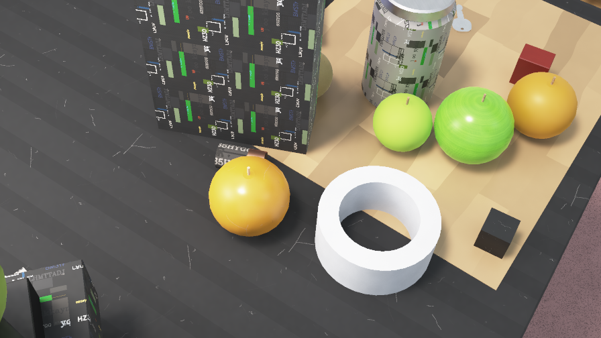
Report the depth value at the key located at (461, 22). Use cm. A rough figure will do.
88
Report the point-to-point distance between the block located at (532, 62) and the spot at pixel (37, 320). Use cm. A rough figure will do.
58
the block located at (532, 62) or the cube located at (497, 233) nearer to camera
cube
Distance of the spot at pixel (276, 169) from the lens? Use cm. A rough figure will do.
66
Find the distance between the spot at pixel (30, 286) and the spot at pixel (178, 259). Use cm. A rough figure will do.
18
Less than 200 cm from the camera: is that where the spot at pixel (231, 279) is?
yes
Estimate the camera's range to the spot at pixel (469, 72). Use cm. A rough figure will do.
83
